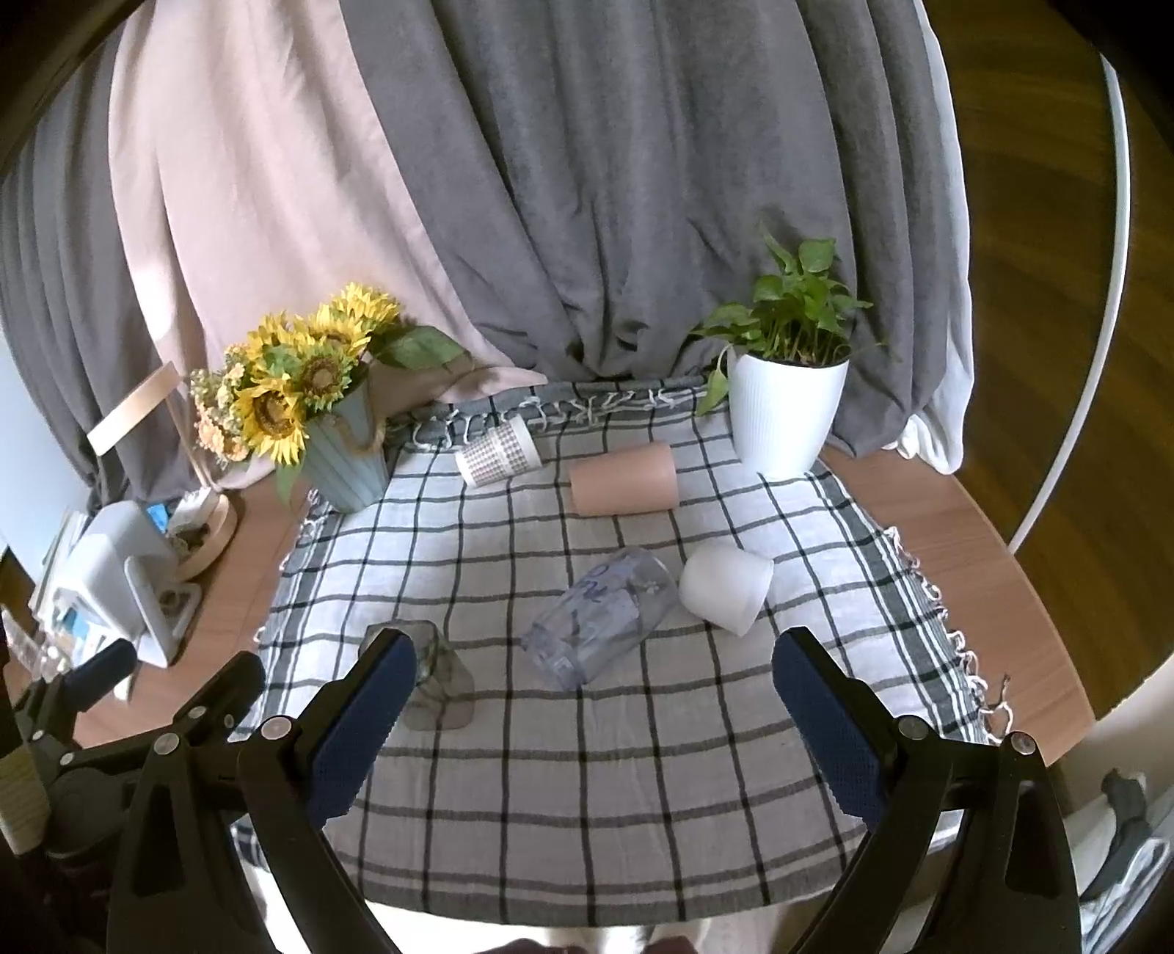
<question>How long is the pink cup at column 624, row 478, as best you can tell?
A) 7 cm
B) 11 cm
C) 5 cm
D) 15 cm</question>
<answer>B)</answer>
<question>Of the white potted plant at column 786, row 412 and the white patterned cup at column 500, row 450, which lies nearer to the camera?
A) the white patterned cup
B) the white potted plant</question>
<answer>B)</answer>
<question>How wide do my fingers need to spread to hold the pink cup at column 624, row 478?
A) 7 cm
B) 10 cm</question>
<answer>A)</answer>
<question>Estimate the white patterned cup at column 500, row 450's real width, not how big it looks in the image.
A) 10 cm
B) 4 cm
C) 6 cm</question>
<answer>C)</answer>
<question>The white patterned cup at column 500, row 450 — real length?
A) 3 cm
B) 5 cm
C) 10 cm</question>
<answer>C)</answer>
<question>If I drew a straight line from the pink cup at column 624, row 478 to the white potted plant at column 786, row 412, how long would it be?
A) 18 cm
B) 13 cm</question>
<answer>A)</answer>
